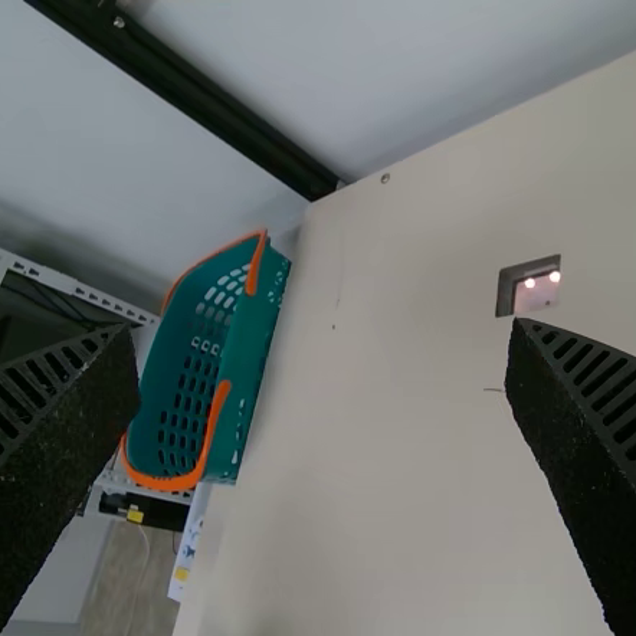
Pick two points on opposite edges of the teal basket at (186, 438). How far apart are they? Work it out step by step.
Physical span: about 38.5 cm
Edges: (171, 491), (233, 244)
Span in the image = sqrt((233 - 171)^2 + (491 - 244)^2) = 255 px
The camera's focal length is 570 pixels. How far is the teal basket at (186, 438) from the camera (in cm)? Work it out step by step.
Depth = focal length * physical span / span in the image = 570 * 38.5 / 255 = 86.1 cm
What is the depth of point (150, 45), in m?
0.657
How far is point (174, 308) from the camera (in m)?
0.951
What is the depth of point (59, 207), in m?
1.124
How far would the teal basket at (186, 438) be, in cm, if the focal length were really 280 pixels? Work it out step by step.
Depth = focal length * physical span / span in the image = 280 * 38.5 / 255 = 42.3 cm
